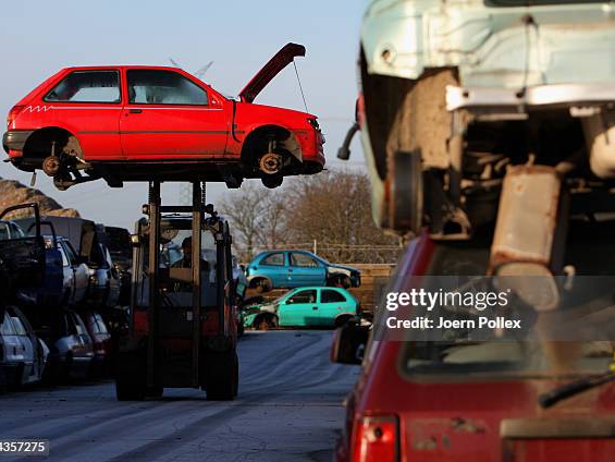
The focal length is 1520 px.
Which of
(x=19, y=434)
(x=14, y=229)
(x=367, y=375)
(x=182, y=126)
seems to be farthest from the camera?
(x=14, y=229)

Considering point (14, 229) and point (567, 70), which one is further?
point (14, 229)

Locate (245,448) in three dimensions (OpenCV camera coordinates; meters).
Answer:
(-0.49, 1.73, 12.10)

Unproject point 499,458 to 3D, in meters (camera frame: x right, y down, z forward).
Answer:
(0.65, 0.77, 5.13)

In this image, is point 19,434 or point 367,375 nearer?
point 367,375

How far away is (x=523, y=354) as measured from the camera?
5626 mm

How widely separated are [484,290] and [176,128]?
41.0 feet

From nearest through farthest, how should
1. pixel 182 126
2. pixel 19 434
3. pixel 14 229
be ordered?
pixel 19 434, pixel 182 126, pixel 14 229

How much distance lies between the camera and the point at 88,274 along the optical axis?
84.6 ft

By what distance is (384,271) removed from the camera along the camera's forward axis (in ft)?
178

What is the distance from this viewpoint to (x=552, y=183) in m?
5.64

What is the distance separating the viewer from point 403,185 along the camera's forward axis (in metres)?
5.60

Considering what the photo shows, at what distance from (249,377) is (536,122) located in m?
20.3

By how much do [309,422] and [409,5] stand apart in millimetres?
9539

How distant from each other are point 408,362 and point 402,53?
3.96 ft

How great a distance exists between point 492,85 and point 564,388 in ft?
3.90

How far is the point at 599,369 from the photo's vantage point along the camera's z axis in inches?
219

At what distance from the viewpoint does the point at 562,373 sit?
5.43m

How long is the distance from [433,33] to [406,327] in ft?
3.69

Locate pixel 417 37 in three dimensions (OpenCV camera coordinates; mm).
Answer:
(420, -738, 5791)

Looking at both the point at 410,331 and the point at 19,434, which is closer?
the point at 410,331

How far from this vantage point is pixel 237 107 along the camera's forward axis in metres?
18.7

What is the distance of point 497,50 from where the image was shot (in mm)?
5681
